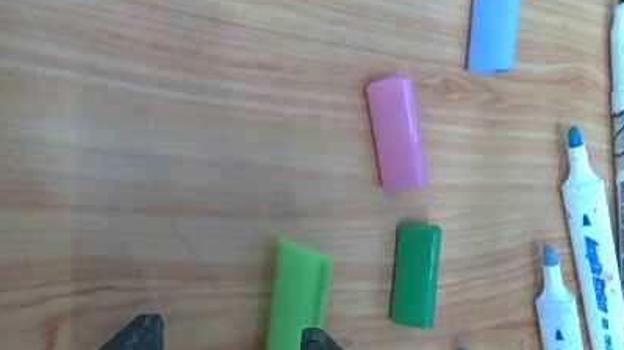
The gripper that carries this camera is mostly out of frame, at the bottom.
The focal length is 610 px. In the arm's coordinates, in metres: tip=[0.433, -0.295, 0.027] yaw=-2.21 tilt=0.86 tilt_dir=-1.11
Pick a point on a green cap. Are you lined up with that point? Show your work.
Green cap: at (302, 285)
Spot straight below the gripper: (207, 325)
Gap right in the picture ≈ 0.024 m
Gap up in the picture ≈ 0.011 m
Picture right, in the arm's axes = (cos(yaw), sin(yaw)) = (cos(-2.21), sin(-2.21)) = (-0.597, -0.803)
Picture up, in the arm's axes = (-sin(yaw), cos(yaw)) = (0.803, -0.597)
Move = gap right · picture right + gap up · picture up = 0.024 · (-0.597, -0.803) + 0.011 · (0.803, -0.597) = (-0.005, -0.026) m
New position = tip + move = (0.433, -0.295) + (-0.005, -0.026) = (0.428, -0.321) m
Distance to move = √((-0.005)² + (-0.026)²) = 0.026 m
Lined up (within 0.02 m)? 0.026 ≥ 0.02, so no
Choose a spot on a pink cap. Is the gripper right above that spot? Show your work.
Pink cap: at (393, 94)
Spot straight below the gripper: (207, 325)
Gap right in the picture ≈ 0.048 m
Gap up in the picture ≈ 0.062 m
Picture right, in the arm's axes = (cos(yaw), sin(yaw)) = (cos(-2.21), sin(-2.21)) = (-0.597, -0.803)
Picture up, in the arm's axes = (-sin(yaw), cos(yaw)) = (0.803, -0.597)
Move = gap right · picture right + gap up · picture up = 0.048 · (-0.597, -0.803) + 0.062 · (0.803, -0.597) = (0.021, -0.076) m
New position = tip + move = (0.433, -0.295) + (0.021, -0.076) = (0.454, -0.371) m
Distance to move = √(0.021² + (-0.076)²) = 0.079 m
Lined up (within 0.02 m)? 0.079 ≥ 0.02, so no
